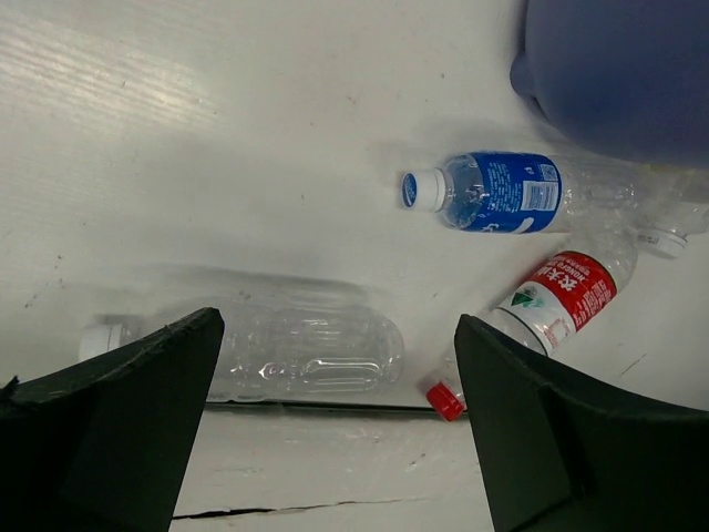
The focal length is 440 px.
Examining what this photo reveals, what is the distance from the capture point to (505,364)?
9.9cm

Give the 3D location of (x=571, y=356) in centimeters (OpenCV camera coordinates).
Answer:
(23.9, 9.5, 47.8)

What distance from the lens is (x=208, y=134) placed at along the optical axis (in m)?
0.280

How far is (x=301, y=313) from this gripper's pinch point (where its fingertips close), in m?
0.194

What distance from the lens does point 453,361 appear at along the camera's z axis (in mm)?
412

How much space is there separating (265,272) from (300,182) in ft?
0.230

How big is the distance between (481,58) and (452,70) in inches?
1.09

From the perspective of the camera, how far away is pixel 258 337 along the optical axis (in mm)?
332

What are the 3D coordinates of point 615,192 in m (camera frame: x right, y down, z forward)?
(0.232, -0.069, 0.383)

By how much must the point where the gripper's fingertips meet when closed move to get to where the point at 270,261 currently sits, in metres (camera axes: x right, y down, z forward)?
(-0.055, -0.023, 0.169)

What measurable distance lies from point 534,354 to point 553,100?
283mm

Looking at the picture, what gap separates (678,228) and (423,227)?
0.851 ft

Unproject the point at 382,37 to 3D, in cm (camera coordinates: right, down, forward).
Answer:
(2.0, -16.3, 30.3)

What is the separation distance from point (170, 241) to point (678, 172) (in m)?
0.482

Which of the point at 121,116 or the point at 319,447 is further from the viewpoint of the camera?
the point at 319,447

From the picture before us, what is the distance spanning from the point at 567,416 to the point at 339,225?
0.889 ft

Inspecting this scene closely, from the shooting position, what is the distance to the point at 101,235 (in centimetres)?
27.3

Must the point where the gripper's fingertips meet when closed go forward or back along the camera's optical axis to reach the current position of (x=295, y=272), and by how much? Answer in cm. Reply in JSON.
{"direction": "forward", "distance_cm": 17.9}

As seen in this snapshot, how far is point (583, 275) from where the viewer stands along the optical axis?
14.67 inches

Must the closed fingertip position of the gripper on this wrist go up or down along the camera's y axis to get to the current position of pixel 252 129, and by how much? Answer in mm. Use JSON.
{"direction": "up", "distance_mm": 110}

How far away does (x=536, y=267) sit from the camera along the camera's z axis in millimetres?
420

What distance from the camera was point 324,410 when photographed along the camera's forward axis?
0.373 meters

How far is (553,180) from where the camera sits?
320 mm

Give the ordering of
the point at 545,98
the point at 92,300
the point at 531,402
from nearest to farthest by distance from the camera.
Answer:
the point at 531,402
the point at 92,300
the point at 545,98

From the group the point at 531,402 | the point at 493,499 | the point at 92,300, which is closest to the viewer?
the point at 531,402

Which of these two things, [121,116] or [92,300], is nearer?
[121,116]

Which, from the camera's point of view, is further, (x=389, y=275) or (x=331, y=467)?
(x=331, y=467)
